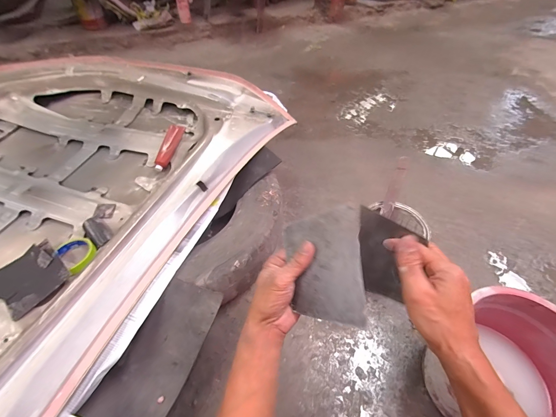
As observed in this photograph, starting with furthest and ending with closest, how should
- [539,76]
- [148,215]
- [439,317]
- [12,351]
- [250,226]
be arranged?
[539,76] → [250,226] → [148,215] → [12,351] → [439,317]

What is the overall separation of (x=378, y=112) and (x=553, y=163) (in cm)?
81.1

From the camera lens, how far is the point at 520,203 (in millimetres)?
1046

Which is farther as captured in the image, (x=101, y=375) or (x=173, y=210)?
(x=173, y=210)

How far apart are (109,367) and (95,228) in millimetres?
303

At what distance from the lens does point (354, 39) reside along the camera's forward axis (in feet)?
7.285

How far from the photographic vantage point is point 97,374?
1.571ft

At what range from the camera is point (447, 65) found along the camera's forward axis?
6.356 feet

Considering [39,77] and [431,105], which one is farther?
[431,105]

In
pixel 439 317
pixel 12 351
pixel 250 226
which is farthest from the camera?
pixel 250 226

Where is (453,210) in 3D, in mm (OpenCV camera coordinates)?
(647, 6, 996)

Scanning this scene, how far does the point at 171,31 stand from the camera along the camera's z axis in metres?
2.062

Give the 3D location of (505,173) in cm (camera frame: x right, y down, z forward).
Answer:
(99.5, -15.5, 118.4)

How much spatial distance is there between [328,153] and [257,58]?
3.686 feet

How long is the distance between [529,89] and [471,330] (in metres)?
2.266

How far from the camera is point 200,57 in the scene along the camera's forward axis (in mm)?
1883

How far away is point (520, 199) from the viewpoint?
1.059 m

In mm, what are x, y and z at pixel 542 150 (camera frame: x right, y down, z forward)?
(1259, -275, 1289)

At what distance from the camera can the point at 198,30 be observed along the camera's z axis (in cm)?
211.9

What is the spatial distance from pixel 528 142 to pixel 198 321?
1717mm

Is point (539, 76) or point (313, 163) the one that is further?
point (539, 76)

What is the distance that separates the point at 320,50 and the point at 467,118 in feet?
3.783

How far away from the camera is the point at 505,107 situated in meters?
1.569
